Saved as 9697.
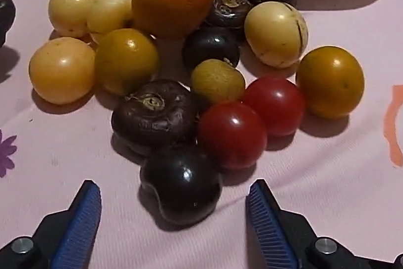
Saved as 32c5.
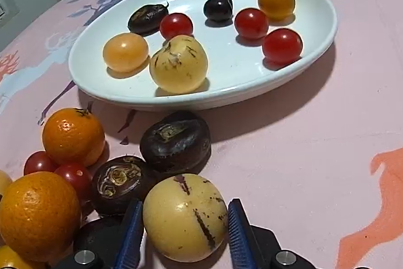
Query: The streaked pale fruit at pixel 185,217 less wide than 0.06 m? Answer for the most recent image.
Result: Yep
